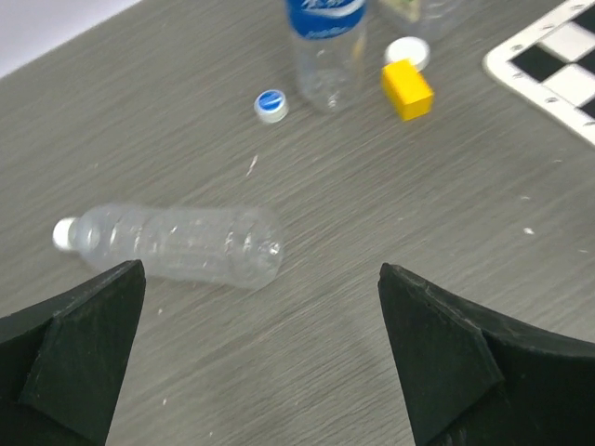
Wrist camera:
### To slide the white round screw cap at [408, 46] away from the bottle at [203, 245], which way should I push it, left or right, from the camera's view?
Right.

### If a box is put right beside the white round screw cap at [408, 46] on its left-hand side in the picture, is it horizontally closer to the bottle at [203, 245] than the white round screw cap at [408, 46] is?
Yes.

